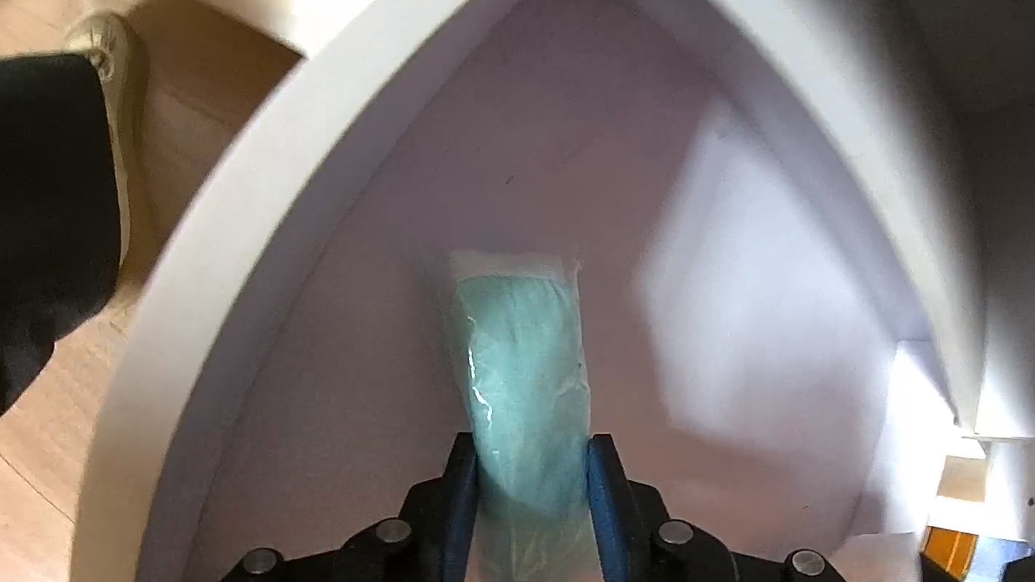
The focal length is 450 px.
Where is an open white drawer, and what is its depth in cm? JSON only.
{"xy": [281, 113], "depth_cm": 7.1}
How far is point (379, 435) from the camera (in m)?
0.15
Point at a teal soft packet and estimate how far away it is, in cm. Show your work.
Pixel: (528, 360)
Opposite edges: (471, 431), (590, 419)
Size in the image = √((590 − 471)² + (431 − 419)²) = 120 px
Physical size ≈ 3.3 cm
Depth = focal length × physical size / size in the image = 450 × 3.3 / 120 = 12.4 cm
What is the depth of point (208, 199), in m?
0.07
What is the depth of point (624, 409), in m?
0.18
